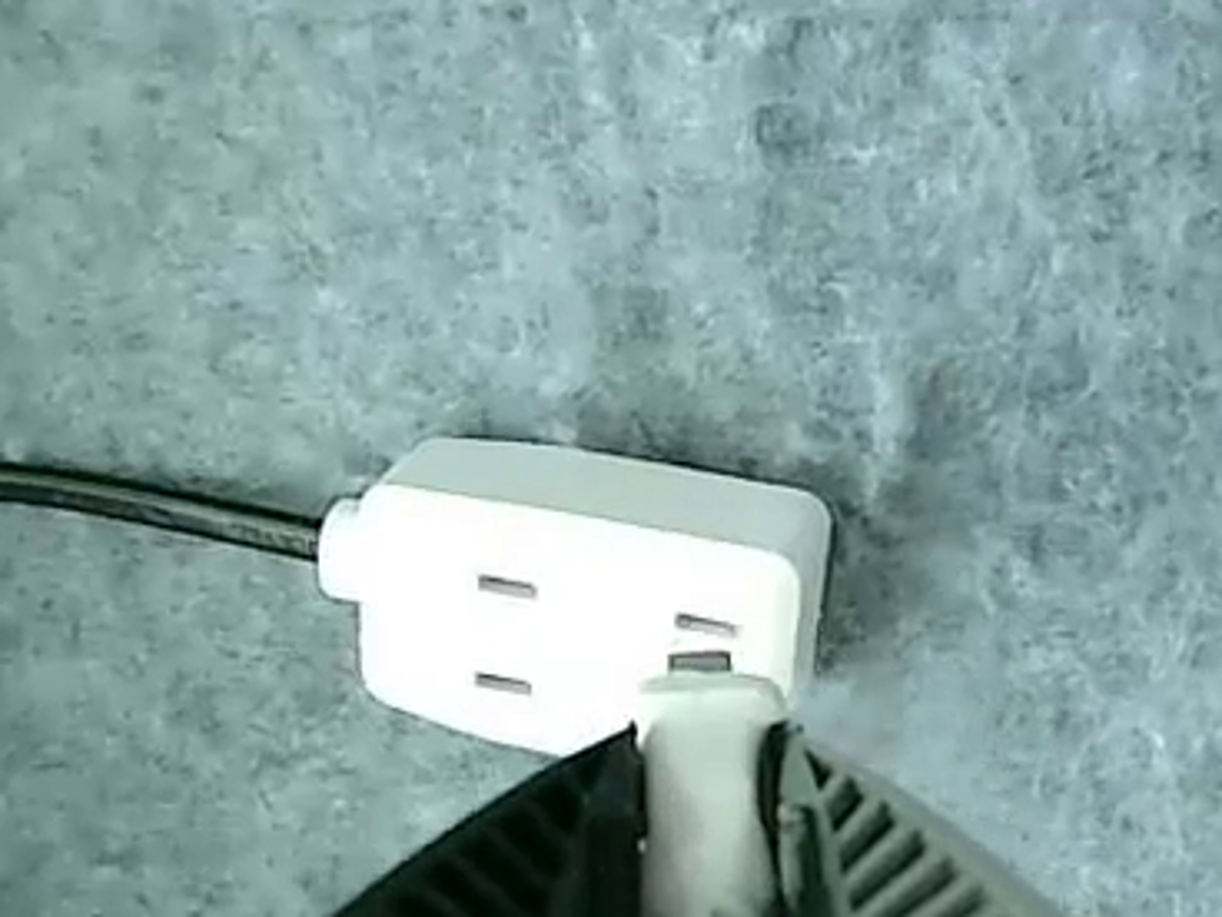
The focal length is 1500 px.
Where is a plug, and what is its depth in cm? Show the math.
Pixel: (526, 583)
Edge pixels: (319, 567), (816, 636)
Span in pixels = sqrt((816 - 319)**2 + (636 - 567)**2) = 502 px
Real span ~ 5.7 cm
Distance from the camera = focal length * real span / span in pixels = 1500 * 5.7 / 502 = 17.0 cm
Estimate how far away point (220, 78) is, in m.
0.171
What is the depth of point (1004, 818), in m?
0.188
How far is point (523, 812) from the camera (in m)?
0.117
